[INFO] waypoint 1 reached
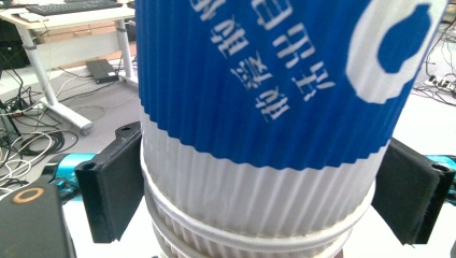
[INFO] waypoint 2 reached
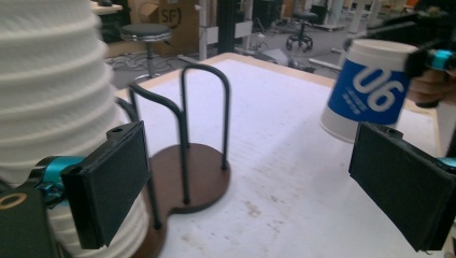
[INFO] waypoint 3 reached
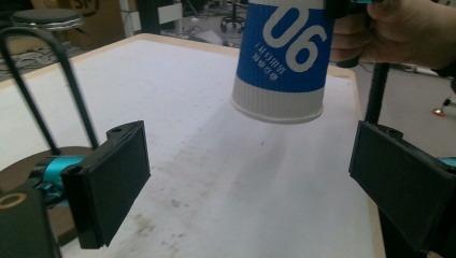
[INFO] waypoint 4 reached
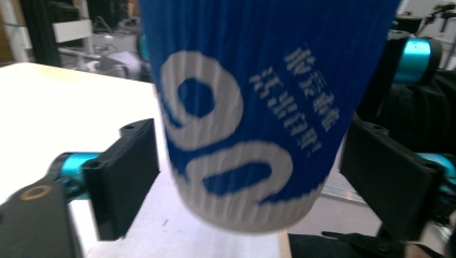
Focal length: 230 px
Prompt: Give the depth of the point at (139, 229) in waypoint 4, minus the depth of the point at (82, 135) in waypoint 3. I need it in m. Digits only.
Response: -0.06

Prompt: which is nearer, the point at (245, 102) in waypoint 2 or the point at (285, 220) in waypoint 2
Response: point at (285, 220) in waypoint 2

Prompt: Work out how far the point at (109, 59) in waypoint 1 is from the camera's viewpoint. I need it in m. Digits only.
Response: 2.35

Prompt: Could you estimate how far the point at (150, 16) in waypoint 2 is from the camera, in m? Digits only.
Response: 2.29

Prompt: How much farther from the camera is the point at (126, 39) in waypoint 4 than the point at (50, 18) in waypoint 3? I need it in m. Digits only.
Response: 2.04

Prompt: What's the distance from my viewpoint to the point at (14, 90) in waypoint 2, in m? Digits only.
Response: 0.10

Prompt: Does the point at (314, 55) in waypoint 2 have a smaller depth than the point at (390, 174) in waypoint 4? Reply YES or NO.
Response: NO

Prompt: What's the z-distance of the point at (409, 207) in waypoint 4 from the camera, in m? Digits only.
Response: 0.08

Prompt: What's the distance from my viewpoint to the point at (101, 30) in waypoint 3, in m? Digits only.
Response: 2.24

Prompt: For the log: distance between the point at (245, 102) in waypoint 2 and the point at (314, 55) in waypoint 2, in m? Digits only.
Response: 2.86

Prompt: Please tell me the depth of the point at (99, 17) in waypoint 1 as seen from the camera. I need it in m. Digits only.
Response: 1.17

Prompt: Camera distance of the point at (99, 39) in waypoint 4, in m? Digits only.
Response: 2.98

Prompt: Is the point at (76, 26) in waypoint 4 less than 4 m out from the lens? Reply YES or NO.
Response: YES

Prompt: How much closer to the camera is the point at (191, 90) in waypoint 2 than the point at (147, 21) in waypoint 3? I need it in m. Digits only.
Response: 0.78

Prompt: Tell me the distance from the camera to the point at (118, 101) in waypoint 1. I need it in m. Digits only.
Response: 1.71

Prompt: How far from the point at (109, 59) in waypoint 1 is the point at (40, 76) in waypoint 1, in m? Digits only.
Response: 1.05

